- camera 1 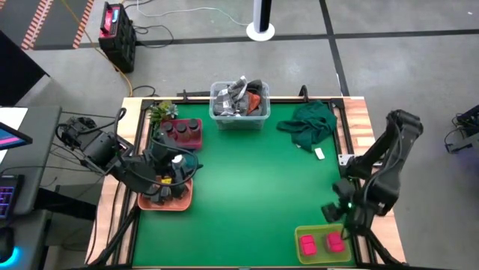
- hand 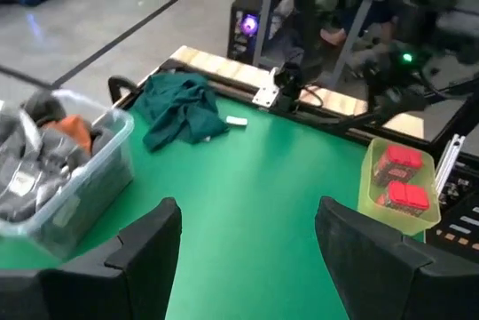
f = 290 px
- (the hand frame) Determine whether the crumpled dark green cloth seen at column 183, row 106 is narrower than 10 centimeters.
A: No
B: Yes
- A: No
